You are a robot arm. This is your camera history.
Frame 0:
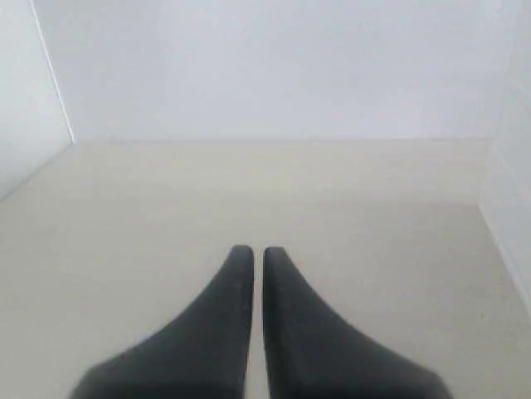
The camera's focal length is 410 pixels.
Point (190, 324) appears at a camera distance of 7.4 cm.
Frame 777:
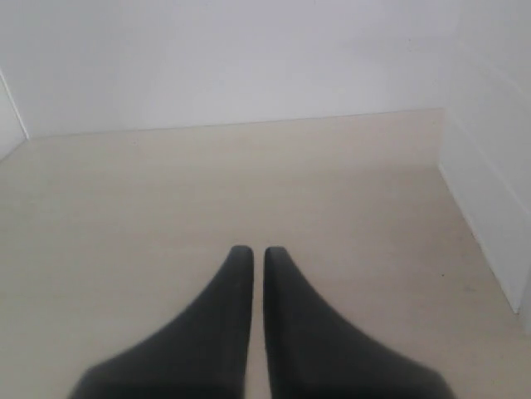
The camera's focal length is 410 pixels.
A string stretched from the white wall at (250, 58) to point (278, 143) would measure 13.6 cm.
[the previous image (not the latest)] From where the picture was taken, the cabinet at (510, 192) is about 40.9 cm away.
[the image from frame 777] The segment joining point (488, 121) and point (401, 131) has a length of 23.9 cm.
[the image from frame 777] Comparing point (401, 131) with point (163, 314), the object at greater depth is point (401, 131).
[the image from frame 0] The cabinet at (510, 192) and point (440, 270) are 10.7 cm apart.
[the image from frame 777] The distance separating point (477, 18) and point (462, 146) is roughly 12.6 cm.
